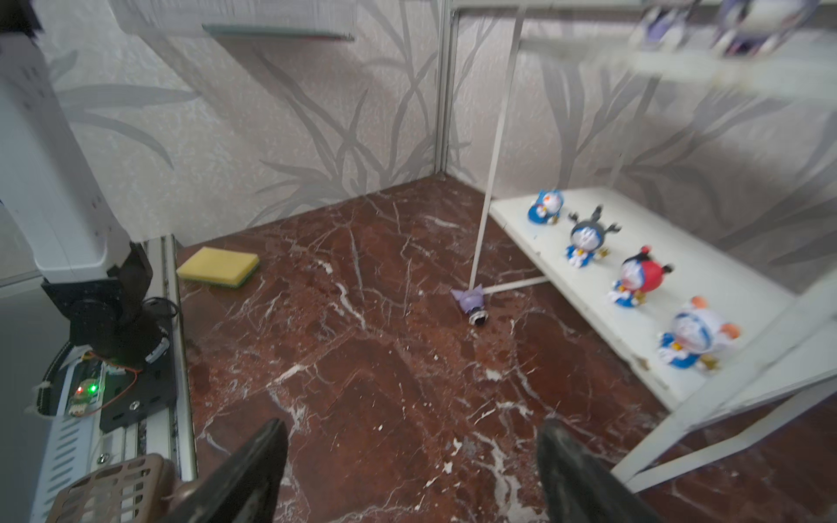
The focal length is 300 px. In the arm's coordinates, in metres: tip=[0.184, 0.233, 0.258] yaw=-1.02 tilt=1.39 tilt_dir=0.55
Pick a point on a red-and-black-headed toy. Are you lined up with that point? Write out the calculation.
Red-and-black-headed toy: at (643, 273)
Going straight down, the gripper lands: below the image
Gap right in the image ≈ 0.193 m
Gap up in the image ≈ 0.137 m
Image right, in the arm's axes = (cos(yaw), sin(yaw)) = (cos(-1.02), sin(-1.02)) = (0.523, -0.852)
Image up, in the arm's axes = (-sin(yaw), cos(yaw)) = (0.852, 0.523)
Move = gap right · image right + gap up · image up = 0.193 · (0.523, -0.852) + 0.137 · (0.852, 0.523) = (0.218, -0.093) m
Goal = tip + move = (0.184, 0.233) + (0.218, -0.093) = (0.402, 0.140) m
Distance to move = √(0.218² + (-0.093)²) = 0.237 m
Lined up (within 0.02 m)? 0.237 ≥ 0.02, so no
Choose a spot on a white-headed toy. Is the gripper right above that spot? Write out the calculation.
White-headed toy: at (702, 334)
Going straight down, the gripper lands: below the image
Gap right in the image ≈ 0.195 m
Gap up in the image ≈ 0.079 m
Image right, in the arm's axes = (cos(yaw), sin(yaw)) = (cos(-1.02), sin(-1.02)) = (0.523, -0.852)
Image up, in the arm's axes = (-sin(yaw), cos(yaw)) = (0.852, 0.523)
Move = gap right · image right + gap up · image up = 0.195 · (0.523, -0.852) + 0.079 · (0.852, 0.523) = (0.169, -0.125) m
Goal = tip + move = (0.184, 0.233) + (0.169, -0.125) = (0.353, 0.108) m
Distance to move = √(0.169² + (-0.125)²) = 0.210 m
Lined up (within 0.02 m)? 0.210 ≥ 0.02, so no
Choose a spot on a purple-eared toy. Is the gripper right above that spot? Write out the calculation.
Purple-eared toy: at (469, 298)
Going straight down, the gripper lands: below the image
Gap right in the image ≈ 0.100 m
Gap up in the image ≈ 0.289 m
Image right, in the arm's axes = (cos(yaw), sin(yaw)) = (cos(-1.02), sin(-1.02)) = (0.523, -0.852)
Image up, in the arm's axes = (-sin(yaw), cos(yaw)) = (0.852, 0.523)
Move = gap right · image right + gap up · image up = 0.100 · (0.523, -0.852) + 0.289 · (0.852, 0.523) = (0.299, 0.066) m
Goal = tip + move = (0.184, 0.233) + (0.299, 0.066) = (0.483, 0.299) m
Distance to move = √(0.299² + 0.066²) = 0.306 m
Lined up (within 0.02 m)? 0.306 ≥ 0.02, so no
